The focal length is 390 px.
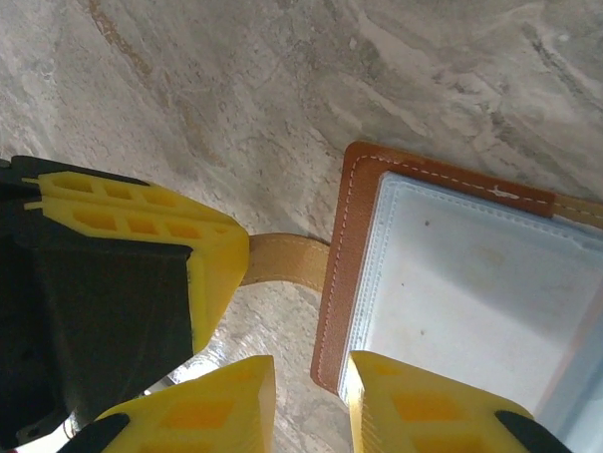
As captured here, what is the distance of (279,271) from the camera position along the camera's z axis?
0.15m

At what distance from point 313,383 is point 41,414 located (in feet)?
0.34

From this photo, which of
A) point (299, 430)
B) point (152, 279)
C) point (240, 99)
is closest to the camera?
point (152, 279)

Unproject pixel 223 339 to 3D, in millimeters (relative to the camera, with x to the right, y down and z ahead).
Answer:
(-41, 60, 206)

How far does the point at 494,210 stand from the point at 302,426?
5.77 inches

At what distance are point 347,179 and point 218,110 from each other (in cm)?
6.3

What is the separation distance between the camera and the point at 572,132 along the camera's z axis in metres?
0.09

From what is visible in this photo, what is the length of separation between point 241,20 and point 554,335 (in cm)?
13.5

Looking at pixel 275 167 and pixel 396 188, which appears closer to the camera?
pixel 396 188

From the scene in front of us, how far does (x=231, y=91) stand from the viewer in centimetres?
14.7

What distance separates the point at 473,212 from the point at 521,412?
0.170 ft

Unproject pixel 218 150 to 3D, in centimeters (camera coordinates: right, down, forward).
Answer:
(-3.4, -3.2, 16.1)

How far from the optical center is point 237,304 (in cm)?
18.9

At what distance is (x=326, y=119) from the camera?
0.418ft

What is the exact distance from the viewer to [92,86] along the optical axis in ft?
0.66

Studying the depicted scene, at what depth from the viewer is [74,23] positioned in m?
0.19

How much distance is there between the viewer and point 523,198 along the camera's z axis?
0.10 m

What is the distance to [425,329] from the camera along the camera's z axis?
0.393 ft

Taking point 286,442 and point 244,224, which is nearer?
point 244,224

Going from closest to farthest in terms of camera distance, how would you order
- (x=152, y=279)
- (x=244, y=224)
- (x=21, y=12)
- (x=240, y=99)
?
(x=152, y=279), (x=240, y=99), (x=244, y=224), (x=21, y=12)

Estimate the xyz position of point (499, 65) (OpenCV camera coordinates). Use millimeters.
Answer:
(49, -40, 94)

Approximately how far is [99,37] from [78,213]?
128 millimetres

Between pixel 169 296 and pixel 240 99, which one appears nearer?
pixel 169 296
